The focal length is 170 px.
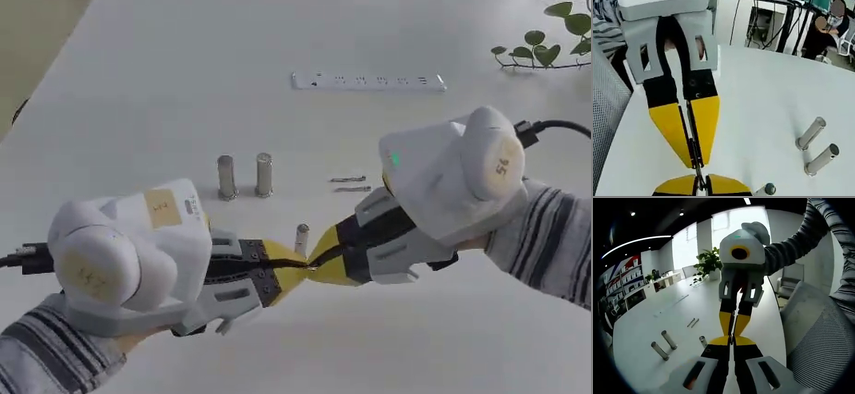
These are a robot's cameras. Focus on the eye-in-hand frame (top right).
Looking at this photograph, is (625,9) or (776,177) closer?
(625,9)

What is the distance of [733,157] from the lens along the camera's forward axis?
0.230 meters

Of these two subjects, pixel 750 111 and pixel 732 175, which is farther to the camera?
pixel 750 111

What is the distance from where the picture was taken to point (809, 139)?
0.793 ft

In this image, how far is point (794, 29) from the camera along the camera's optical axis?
1.829m

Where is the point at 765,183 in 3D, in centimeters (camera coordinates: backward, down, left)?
(-20.8, 11.7, -6.3)

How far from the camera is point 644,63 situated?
116mm

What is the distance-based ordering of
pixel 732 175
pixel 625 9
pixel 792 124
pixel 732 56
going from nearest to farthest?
1. pixel 625 9
2. pixel 732 175
3. pixel 792 124
4. pixel 732 56

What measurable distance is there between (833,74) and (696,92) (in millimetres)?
562

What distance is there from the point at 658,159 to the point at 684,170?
0.039 meters

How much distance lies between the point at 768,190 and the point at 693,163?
0.282ft

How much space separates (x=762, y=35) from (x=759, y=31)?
3.37 inches

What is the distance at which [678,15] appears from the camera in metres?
0.131

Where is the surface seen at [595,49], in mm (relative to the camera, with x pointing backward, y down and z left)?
(-216, -85, 212)

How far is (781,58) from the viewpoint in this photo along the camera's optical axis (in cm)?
48.6

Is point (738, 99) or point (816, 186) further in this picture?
point (738, 99)

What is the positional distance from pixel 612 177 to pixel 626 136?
6.9 centimetres

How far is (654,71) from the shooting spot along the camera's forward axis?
111mm

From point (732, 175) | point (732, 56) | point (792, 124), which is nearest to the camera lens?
point (732, 175)

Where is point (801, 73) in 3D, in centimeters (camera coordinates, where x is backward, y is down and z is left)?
(-44.4, -6.8, -22.5)

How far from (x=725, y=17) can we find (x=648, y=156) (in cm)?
191.1

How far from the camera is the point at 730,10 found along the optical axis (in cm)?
175.1

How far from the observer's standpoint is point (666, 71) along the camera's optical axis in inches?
4.55
